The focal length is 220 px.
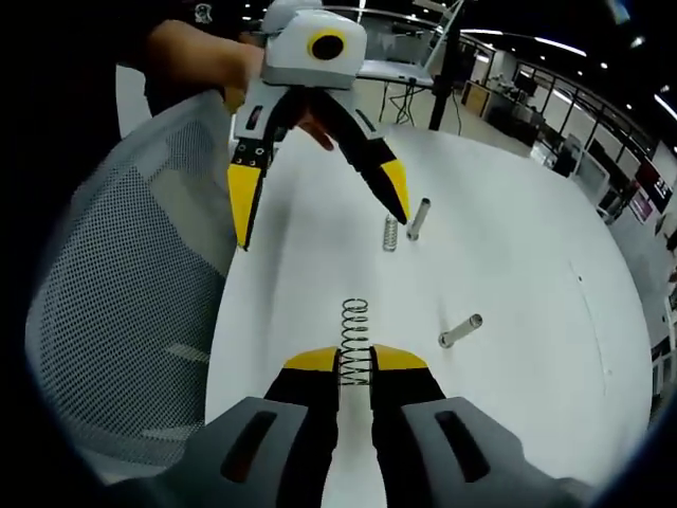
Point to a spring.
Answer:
(355, 319)

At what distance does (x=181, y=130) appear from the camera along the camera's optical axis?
186 mm

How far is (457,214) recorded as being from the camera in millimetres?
312

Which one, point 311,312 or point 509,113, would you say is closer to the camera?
point 311,312

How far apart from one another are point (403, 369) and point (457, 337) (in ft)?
0.394

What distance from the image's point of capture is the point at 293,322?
196mm

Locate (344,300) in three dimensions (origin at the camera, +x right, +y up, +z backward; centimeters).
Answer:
(-0.3, -4.9, -21.4)

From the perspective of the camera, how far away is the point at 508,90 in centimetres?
305.6

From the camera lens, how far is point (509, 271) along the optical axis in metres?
0.252

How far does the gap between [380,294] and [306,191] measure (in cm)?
18.5

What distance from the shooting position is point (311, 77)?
13.2cm

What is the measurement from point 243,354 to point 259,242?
129mm

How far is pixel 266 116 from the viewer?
0.128 meters

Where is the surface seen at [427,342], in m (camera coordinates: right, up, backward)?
(0.077, -0.089, -0.192)

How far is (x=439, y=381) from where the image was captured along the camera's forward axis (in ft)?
0.550

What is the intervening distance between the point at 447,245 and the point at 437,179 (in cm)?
15.8

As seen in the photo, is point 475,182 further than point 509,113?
No

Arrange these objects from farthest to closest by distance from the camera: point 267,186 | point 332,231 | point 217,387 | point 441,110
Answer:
point 441,110 → point 267,186 → point 332,231 → point 217,387
